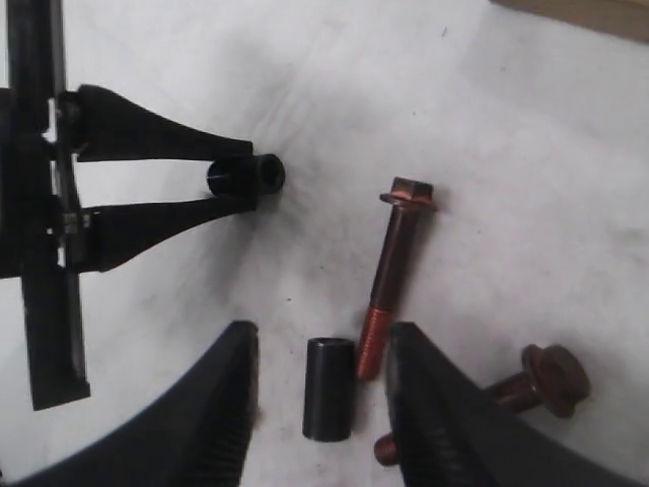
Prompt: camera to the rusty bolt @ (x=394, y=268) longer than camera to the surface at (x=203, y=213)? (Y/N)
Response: N

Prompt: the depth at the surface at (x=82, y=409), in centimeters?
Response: 30.3 centimeters

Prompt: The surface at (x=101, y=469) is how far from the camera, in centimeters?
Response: 6.2 centimeters

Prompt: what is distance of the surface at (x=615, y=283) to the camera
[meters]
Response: 0.146 meters

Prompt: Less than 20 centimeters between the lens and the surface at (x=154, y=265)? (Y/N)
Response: N

